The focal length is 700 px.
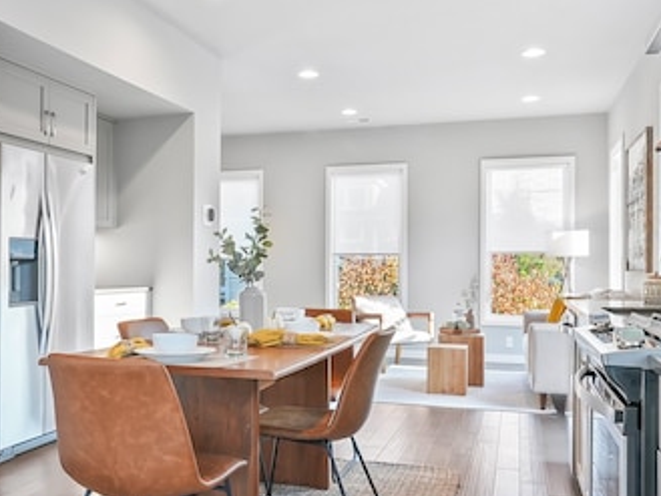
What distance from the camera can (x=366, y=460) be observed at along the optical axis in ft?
12.8

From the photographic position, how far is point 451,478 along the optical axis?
3618 millimetres

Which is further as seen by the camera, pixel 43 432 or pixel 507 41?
pixel 507 41

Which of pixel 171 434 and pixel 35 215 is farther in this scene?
pixel 35 215

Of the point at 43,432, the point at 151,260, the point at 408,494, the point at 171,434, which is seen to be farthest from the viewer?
the point at 151,260

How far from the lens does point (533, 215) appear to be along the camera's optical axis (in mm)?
8106

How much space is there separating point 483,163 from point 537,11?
3510 millimetres

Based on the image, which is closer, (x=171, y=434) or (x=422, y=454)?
(x=171, y=434)

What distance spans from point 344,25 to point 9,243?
2.73m

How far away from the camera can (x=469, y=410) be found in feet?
17.8

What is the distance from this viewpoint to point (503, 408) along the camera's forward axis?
5525 millimetres

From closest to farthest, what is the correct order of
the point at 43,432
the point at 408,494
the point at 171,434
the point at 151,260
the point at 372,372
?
the point at 171,434 → the point at 372,372 → the point at 408,494 → the point at 43,432 → the point at 151,260

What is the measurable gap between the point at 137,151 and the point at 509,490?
3.62 meters

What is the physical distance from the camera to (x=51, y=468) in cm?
359

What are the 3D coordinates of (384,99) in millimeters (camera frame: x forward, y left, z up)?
(7137, -519, 1478)

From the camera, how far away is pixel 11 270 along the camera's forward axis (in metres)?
3.76

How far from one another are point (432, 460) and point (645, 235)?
254 cm

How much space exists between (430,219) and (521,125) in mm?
1435

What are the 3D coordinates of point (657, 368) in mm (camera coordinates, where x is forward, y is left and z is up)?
(1465, -646, -242)

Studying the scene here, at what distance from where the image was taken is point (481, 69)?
614 centimetres

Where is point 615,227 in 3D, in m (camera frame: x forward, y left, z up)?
(7.17, -2.75, 0.19)

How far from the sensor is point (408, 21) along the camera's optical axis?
494 cm

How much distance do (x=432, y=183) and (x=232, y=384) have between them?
6.34m
